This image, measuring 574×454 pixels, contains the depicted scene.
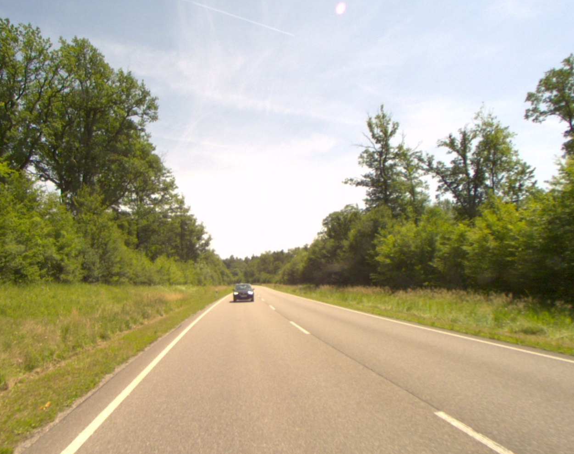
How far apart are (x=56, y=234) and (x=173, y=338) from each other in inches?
519

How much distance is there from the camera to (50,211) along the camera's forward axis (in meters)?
22.1

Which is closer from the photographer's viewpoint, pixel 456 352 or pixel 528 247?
pixel 456 352

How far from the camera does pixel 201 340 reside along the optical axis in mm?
11979

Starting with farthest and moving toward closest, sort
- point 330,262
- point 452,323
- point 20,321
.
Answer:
1. point 330,262
2. point 452,323
3. point 20,321

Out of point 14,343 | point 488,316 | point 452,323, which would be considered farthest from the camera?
point 452,323

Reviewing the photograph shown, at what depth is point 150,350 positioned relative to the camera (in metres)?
10.1

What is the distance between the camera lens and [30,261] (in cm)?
1705

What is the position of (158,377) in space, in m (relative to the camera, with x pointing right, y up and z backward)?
(-2.40, -2.75, -7.13)

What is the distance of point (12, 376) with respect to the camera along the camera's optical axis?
7176 millimetres

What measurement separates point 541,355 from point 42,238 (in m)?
20.7

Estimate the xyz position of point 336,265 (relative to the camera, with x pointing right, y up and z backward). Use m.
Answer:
(5.96, -5.34, -57.28)

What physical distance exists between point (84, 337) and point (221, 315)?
10.5m

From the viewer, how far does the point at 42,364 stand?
25.8 ft

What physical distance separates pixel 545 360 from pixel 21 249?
1762cm

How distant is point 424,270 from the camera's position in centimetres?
3422

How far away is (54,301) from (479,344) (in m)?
14.6

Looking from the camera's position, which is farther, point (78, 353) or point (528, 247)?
point (528, 247)

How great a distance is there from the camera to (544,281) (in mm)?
21572

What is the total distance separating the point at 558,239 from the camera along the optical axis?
17.7 m

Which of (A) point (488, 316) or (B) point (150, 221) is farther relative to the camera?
(B) point (150, 221)

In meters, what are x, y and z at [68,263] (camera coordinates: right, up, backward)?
(-11.35, -1.85, -20.02)

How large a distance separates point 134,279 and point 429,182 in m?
61.3
